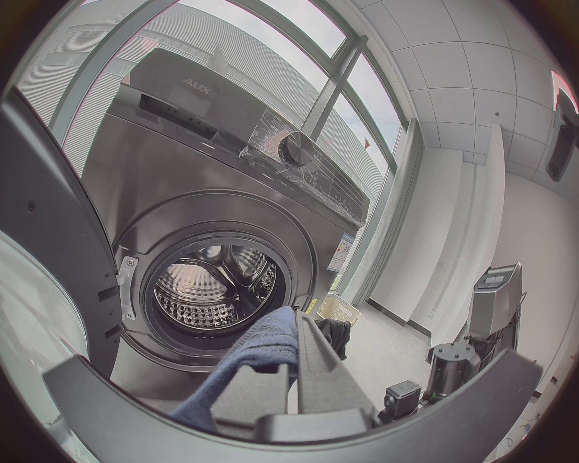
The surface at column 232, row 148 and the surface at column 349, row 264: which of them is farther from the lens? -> the surface at column 349, row 264
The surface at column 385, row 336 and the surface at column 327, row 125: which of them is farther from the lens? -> the surface at column 385, row 336
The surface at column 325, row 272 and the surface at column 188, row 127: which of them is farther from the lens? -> the surface at column 325, row 272
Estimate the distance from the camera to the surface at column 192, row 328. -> approx. 0.322 metres
